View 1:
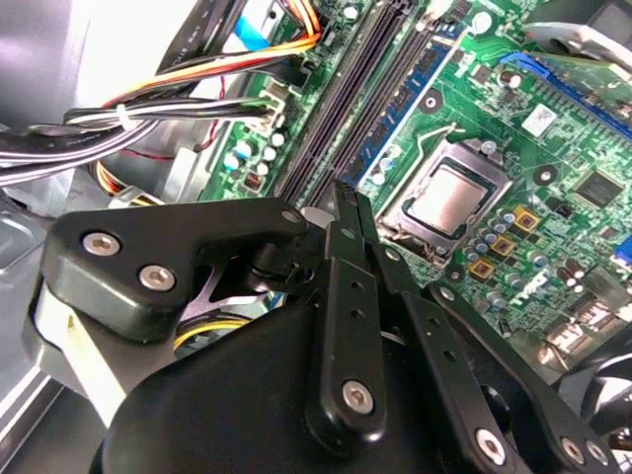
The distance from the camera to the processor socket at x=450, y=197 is 20.9 cm.
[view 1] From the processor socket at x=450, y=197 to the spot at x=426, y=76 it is 6.4 cm.
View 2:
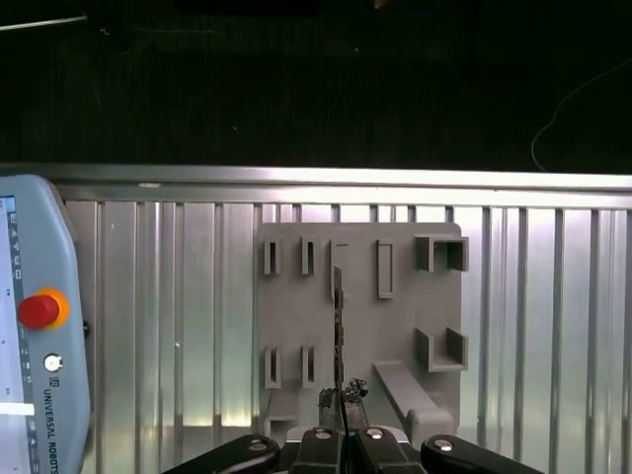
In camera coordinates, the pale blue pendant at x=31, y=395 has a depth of 35.7 cm.
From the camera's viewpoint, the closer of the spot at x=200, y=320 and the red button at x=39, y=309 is the red button at x=39, y=309.
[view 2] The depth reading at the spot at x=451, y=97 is 120.1 cm.
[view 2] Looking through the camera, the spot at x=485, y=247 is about 40.9 cm away.
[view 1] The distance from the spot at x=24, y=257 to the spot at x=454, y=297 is 16.8 cm.
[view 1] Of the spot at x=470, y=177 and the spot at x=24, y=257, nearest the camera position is the spot at x=24, y=257.
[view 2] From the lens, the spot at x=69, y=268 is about 35.2 cm away.
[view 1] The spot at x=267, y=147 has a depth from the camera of 19.6 cm.
